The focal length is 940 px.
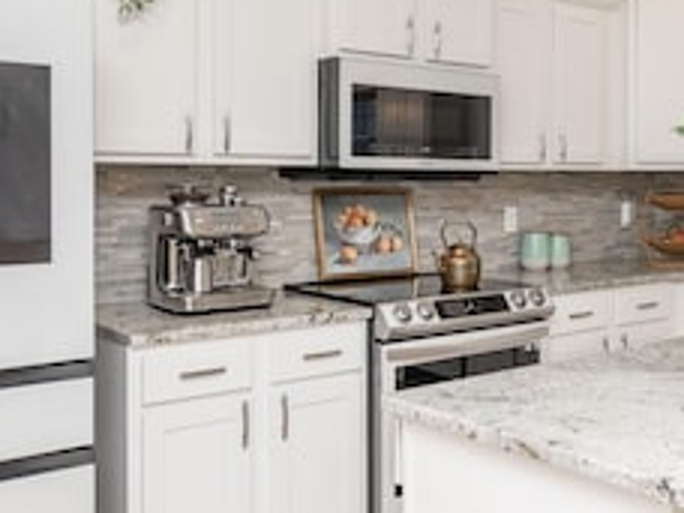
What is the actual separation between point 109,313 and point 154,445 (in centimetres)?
52

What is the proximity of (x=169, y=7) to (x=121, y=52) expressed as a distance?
22 centimetres

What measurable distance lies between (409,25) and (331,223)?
0.86 m

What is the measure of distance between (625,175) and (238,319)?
2629 mm

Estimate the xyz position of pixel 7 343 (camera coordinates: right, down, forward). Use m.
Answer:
(-0.78, 0.20, 2.46)

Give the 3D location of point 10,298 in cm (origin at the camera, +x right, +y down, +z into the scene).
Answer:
(-78, 9, 245)

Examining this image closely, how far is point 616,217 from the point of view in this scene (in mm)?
4791

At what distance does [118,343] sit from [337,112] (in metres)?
1.09

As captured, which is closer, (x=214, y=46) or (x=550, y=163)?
(x=214, y=46)

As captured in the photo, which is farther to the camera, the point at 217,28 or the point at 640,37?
the point at 640,37

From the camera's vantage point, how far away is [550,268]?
4360mm

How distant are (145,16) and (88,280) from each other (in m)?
0.95

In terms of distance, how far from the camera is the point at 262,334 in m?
3.02

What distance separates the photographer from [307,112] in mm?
3413

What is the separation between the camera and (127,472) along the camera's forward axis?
2861 mm

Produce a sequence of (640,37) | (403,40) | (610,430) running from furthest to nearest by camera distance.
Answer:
1. (640,37)
2. (403,40)
3. (610,430)

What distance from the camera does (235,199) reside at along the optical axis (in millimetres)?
3343

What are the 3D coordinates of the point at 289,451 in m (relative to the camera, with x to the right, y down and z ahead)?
(-0.14, 0.61, 3.11)

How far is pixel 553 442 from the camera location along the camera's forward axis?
1492 mm

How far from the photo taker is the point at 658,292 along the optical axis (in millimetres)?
4122

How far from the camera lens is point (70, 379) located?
2554 millimetres

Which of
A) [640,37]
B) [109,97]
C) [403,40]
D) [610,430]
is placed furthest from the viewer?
[640,37]

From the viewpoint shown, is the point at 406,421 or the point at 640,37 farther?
the point at 640,37
